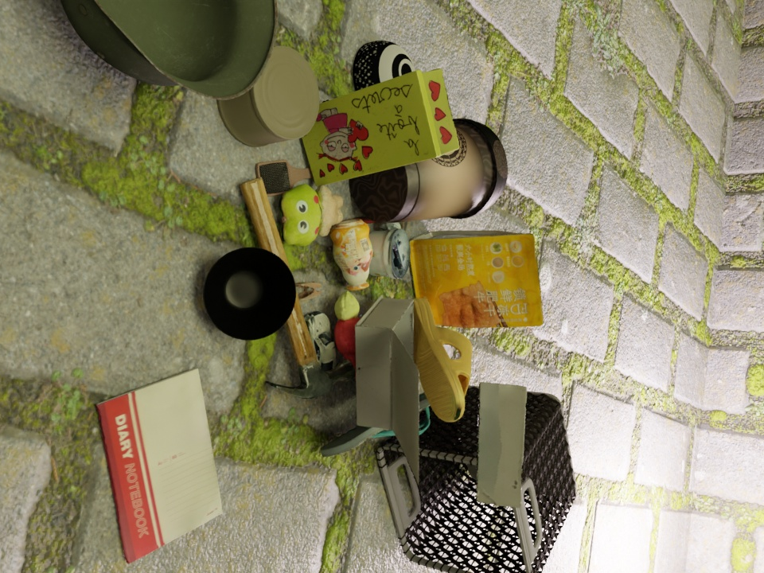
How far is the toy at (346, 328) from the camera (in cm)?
114.3
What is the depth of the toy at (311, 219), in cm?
108.8
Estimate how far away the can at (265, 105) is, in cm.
100.4
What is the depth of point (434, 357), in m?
1.158
